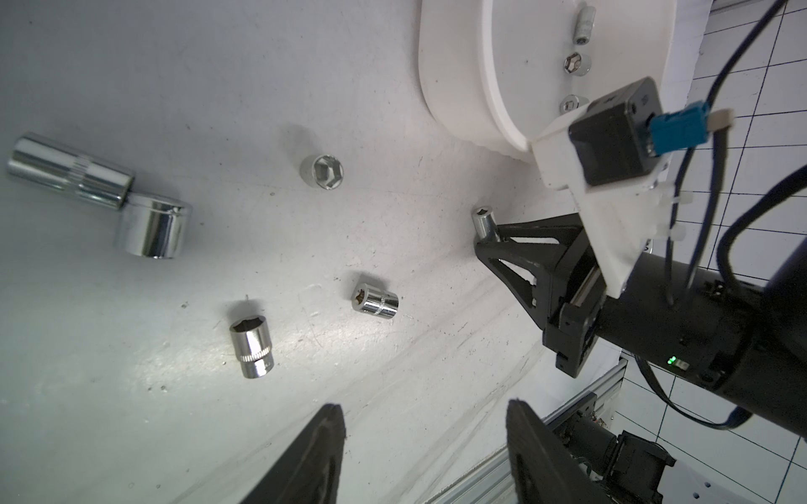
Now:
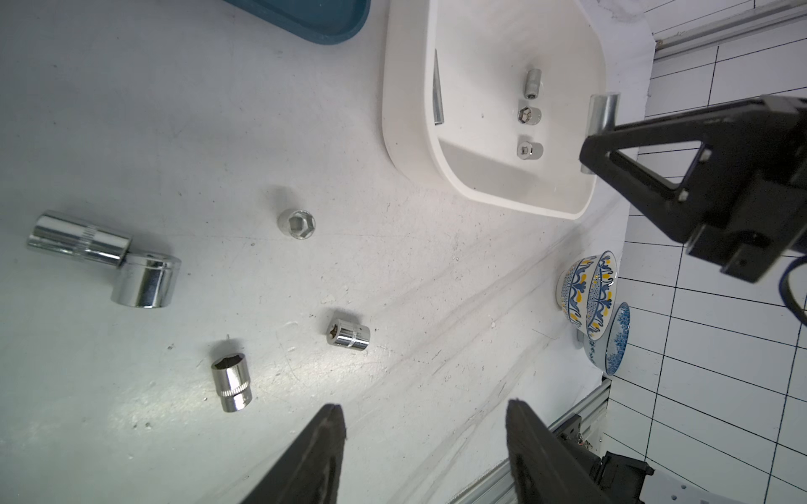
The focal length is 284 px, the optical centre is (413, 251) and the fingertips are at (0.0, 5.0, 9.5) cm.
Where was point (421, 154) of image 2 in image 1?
[468, 91]
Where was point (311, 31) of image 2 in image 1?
out of view
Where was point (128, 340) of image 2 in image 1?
[137, 294]
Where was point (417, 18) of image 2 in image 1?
out of view
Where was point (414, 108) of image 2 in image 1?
[466, 31]
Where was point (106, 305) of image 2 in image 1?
[111, 253]
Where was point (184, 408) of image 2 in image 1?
[202, 372]
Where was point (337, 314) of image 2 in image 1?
[363, 278]
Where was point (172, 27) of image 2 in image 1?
out of view
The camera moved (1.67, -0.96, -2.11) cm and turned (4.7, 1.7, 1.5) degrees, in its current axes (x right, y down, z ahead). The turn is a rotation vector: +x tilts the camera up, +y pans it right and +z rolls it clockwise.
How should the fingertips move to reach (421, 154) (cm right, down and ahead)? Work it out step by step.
Same point in image 1: (468, 91)
Lens distortion: small
Corrected for the turn = (468, 91) rotated by (-4.7, -1.7, -1.5) degrees = (454, 120)
Disparity in y = 120 - 154 = -34 px
Pixels from centre = 120 - 251 = -131 px
Depth = (focal length × move down - pixels from centre × move ahead) / disparity = (284 × (-0.96) - (-131) × (-2.11)) / (-34) = (-272.64 - 276.41) / (-34) = -549.05 / (-34) = 16.1 cm
Right of the camera ≈ 0.5 cm
Down from the camera ≈ -5.2 cm
Offset = (right, down, depth) - fingertips = (0.5, -5.2, 16.1) - (0.0, 5.0, 9.5) = (0.5, -10.2, 6.6) cm
Between the fingers? no
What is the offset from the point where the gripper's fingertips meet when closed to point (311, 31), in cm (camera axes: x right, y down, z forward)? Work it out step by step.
Same point in image 1: out of view, so can't triangulate
Depth by eye ≈ 15.5 cm
Right of the camera ≈ -5.6 cm
Down from the camera ≈ -11.3 cm
Offset = (right, down, depth) - fingertips = (-5.6, -11.3, 15.5) - (0.0, 5.0, 9.5) = (-5.6, -16.3, 6.0) cm
Between the fingers? no
